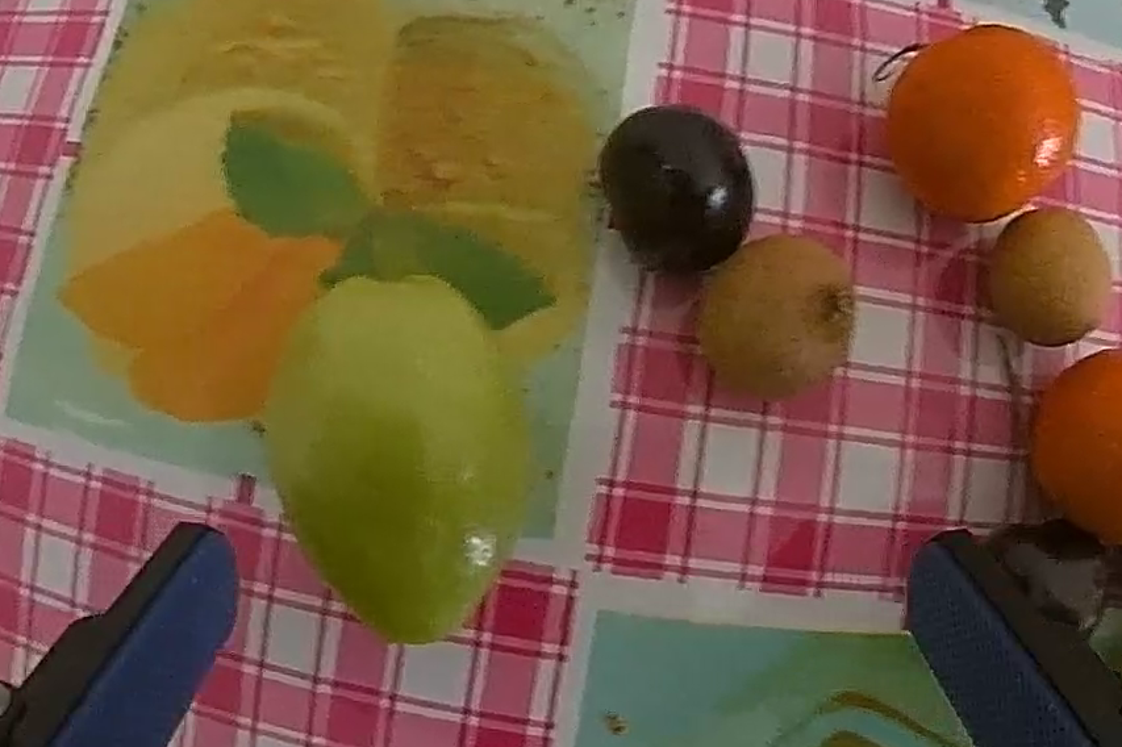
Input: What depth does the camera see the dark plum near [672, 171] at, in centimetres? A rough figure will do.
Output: 12 cm.
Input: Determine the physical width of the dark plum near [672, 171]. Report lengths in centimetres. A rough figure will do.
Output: 2 cm.
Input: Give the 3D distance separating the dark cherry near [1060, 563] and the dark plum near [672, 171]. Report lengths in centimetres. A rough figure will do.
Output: 9 cm.
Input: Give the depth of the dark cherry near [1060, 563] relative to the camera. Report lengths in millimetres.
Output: 114 mm.
